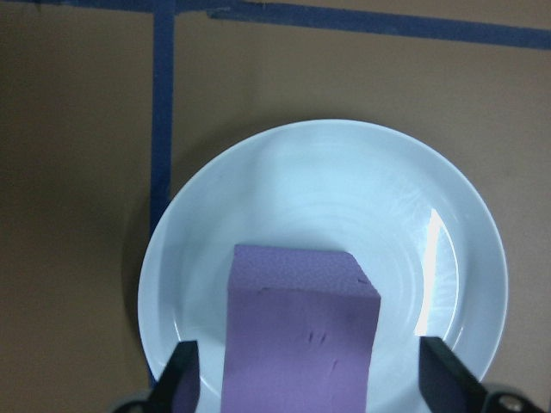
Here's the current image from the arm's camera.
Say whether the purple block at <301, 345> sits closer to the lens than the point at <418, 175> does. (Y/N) Y
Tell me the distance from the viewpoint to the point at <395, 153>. Depth: 199 mm.
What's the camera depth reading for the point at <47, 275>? Roughly 208 mm.
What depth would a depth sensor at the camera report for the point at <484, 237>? The camera is 207 mm from the point at <484, 237>.
